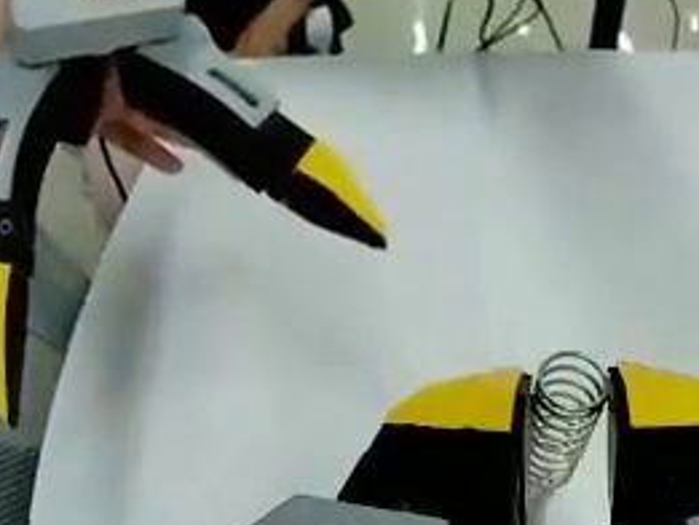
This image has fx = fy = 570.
Of the spot at column 309, row 76 and the spot at column 561, row 231, the shallower in depth is the spot at column 561, row 231.
The depth of the spot at column 180, row 462 is 23.9 cm.
The spot at column 370, row 178 has a depth from the camera of 36.6 cm.
The range from the camera to the spot at column 95, row 258 is 33.6 cm.
The camera sees the spot at column 175, row 100 at a depth of 22.4 cm.
The distance from the spot at column 180, row 462 to the spot at column 464, row 279 is 17.3 cm.
Measured point to point, the spot at column 95, row 258 and the spot at column 175, row 100 are 15.7 cm apart.
